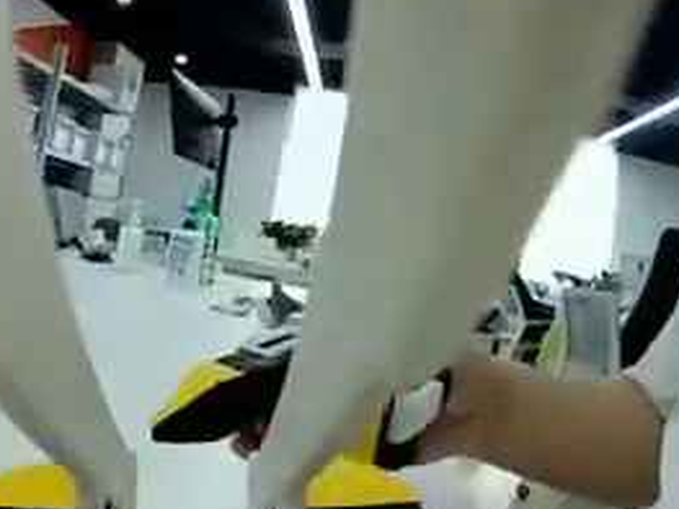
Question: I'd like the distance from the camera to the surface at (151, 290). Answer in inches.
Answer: about 43.9 in

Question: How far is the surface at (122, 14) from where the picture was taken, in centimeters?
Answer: about 434.1 cm

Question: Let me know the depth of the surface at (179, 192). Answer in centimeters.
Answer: about 466.3 cm

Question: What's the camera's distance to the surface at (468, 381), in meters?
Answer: about 0.295 m

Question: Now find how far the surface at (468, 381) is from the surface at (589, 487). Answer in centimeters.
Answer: about 13.8 cm

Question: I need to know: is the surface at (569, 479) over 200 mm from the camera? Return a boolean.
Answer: true

